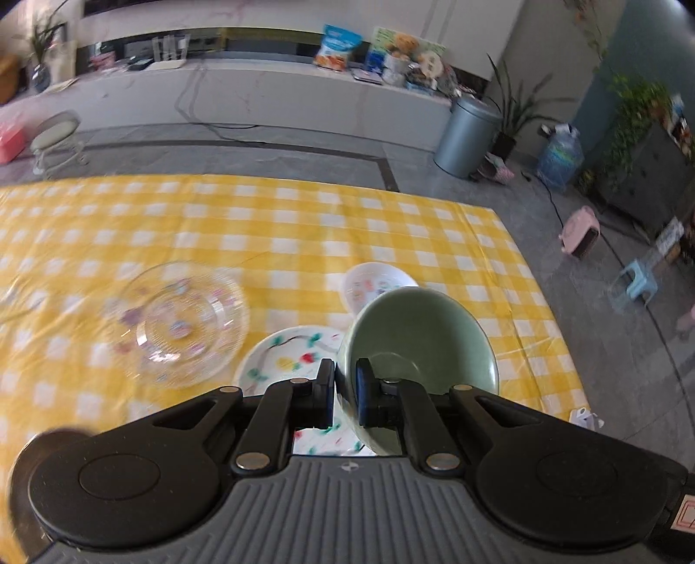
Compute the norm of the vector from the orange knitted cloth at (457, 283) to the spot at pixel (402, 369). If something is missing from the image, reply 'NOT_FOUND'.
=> NOT_FOUND
